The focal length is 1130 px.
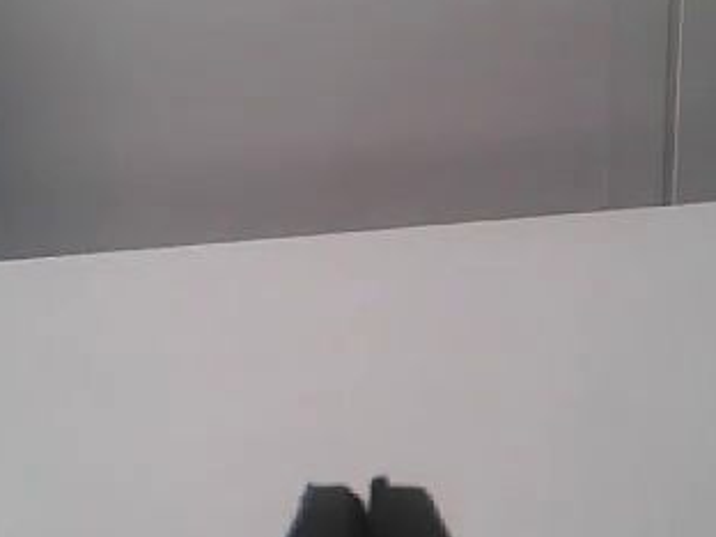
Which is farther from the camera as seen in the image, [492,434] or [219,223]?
[219,223]

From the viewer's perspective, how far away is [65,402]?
57.0cm

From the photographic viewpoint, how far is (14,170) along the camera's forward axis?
101.9 cm

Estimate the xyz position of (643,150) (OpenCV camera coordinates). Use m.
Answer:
(0.248, -0.103, 0.986)

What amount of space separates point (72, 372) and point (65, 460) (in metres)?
0.093

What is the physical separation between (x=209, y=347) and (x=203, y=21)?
427 millimetres

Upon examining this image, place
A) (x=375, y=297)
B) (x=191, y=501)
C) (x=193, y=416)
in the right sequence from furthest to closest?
(x=375, y=297), (x=193, y=416), (x=191, y=501)

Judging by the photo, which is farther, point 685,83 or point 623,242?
point 685,83

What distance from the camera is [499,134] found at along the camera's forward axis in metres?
0.985

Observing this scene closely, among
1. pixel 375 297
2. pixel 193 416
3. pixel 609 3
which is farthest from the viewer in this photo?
pixel 609 3

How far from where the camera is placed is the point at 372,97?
97.7 centimetres

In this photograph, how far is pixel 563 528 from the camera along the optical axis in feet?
1.440

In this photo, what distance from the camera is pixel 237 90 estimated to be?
0.980 m

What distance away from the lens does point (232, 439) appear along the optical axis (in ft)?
1.714

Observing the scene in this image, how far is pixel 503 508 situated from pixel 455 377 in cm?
11.5

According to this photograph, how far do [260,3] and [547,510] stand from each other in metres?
0.612

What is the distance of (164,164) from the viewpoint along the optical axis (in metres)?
1.010

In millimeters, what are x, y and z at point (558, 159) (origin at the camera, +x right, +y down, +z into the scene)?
(176, -96, 991)

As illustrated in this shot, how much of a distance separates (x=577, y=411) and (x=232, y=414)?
163 millimetres

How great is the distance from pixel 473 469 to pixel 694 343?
159 mm

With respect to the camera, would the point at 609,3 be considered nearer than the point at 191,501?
No

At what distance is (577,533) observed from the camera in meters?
0.435

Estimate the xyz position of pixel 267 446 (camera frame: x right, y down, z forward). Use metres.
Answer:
(-0.041, 0.081, 0.513)
